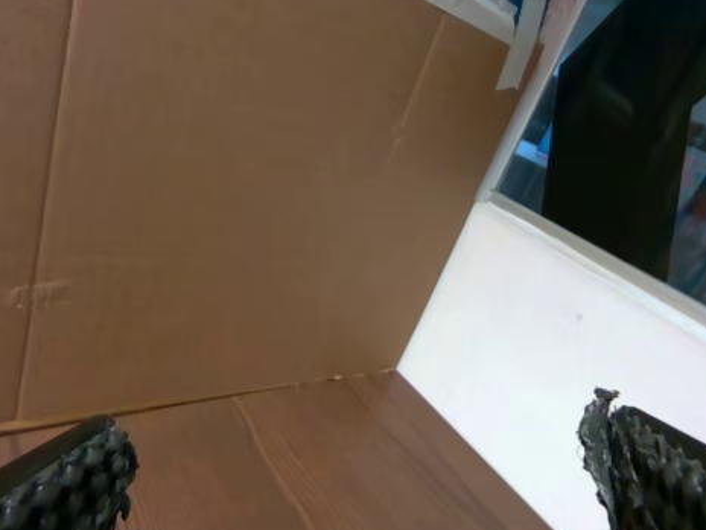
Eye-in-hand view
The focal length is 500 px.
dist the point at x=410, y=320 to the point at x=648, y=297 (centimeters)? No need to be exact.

Approximately 38cm.

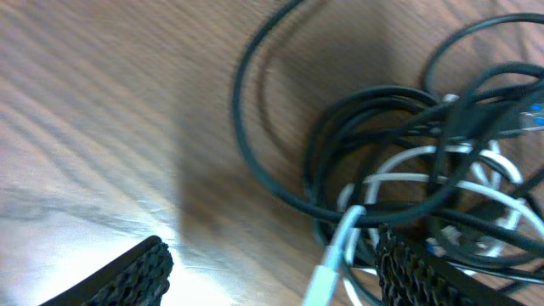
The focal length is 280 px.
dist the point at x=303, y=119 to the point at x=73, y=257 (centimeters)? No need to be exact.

Approximately 13cm.

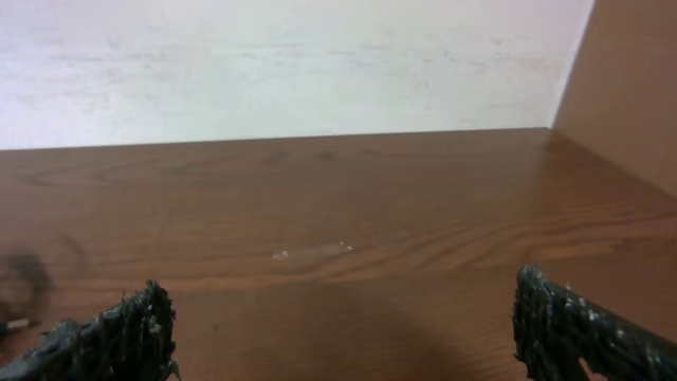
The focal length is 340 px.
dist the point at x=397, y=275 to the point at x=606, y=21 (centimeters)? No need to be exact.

Approximately 56cm.

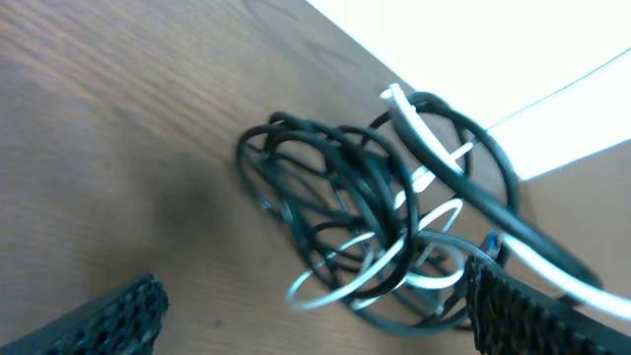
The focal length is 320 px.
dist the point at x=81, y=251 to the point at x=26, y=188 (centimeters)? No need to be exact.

Approximately 5cm.

